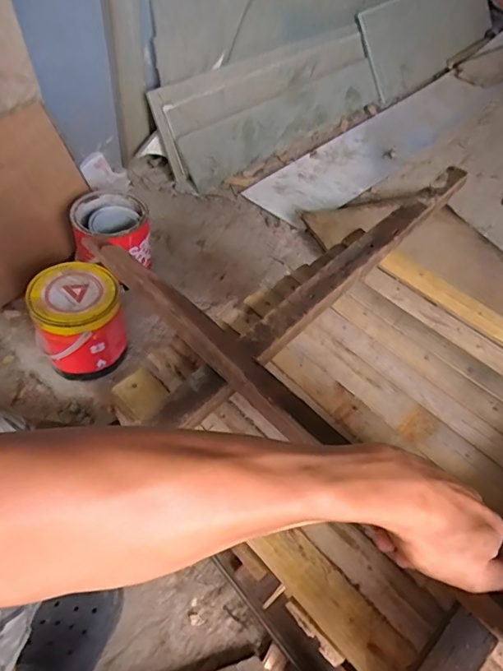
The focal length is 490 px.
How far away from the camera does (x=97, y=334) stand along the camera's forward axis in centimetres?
81.2

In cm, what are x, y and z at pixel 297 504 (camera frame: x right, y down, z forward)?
(2.4, 8.8, 25.4)

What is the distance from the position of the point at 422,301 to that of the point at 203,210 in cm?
86.0

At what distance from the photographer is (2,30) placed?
915 mm

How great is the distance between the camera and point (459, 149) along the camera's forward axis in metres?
1.596

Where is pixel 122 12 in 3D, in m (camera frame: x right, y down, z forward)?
(-0.306, -0.763, 1.154)

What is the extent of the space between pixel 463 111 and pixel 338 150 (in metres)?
0.620

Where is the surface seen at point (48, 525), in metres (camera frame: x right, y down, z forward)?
(-0.083, 0.077, 0.199)

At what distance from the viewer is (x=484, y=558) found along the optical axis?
0.982ft

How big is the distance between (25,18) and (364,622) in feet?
4.041

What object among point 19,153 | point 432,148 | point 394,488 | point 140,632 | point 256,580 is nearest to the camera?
point 394,488

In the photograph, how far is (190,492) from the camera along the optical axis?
0.227 m

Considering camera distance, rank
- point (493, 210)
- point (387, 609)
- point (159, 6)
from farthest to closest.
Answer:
point (493, 210) > point (159, 6) > point (387, 609)

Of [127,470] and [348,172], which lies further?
[348,172]

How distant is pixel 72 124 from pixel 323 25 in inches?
34.97

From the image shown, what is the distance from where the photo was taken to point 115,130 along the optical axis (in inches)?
50.67

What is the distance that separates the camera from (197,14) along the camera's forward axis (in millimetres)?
1264

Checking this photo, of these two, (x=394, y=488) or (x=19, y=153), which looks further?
(x=19, y=153)

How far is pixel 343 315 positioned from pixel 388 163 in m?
1.139

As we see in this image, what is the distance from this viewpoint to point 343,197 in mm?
1357

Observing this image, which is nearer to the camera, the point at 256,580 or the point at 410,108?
the point at 256,580

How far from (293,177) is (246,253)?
35.2cm

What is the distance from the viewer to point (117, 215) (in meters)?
1.016
